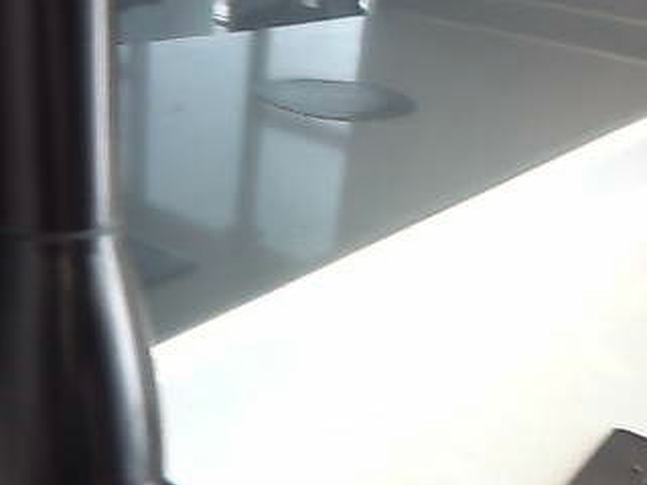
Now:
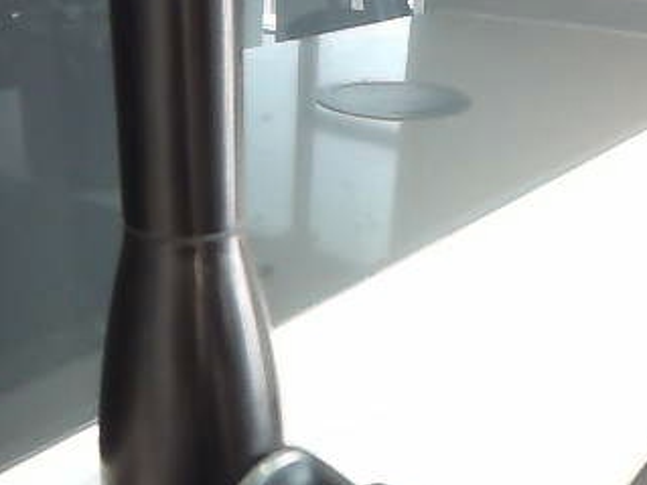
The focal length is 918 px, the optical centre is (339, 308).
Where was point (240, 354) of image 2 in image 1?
[114, 365]
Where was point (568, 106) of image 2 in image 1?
[508, 117]
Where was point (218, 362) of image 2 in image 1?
[87, 373]
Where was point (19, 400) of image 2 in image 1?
out of view
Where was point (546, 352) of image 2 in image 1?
[472, 366]
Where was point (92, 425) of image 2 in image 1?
out of view
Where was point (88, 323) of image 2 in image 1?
out of view
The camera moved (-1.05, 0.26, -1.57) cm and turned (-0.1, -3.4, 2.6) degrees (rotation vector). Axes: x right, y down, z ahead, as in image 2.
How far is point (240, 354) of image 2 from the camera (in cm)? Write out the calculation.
Match in image 1: (114, 365)
Lens distortion: small
Corrected for the turn = (114, 365) rotated by (0.1, 3.4, -2.6) degrees = (174, 371)
Shift in x = 174 − 240 = -66 px
Pixels from centre = 174 − 339 = -165 px
Depth = (focal length × move right − pixels from centre × move ahead) / shift = (918 × (-1.05) − (-165) × (-1.57)) / (-66) = (-963.9 − 259.05) / (-66) = -1222.95 / (-66) = 18.5 cm
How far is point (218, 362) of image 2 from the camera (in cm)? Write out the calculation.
Match in image 1: (87, 373)
Lens distortion: small
Corrected for the turn = (87, 373) rotated by (0.1, 3.4, -2.6) degrees = (148, 380)
Shift in x = 148 − 218 = -70 px
Pixels from centre = 148 − 339 = -191 px
Depth = (focal length × move right − pixels from centre × move ahead) / shift = (918 × (-1.05) − (-191) × (-1.57)) / (-70) = (-963.9 − 299.87) / (-70) = -1263.77 / (-70) = 18.1 cm
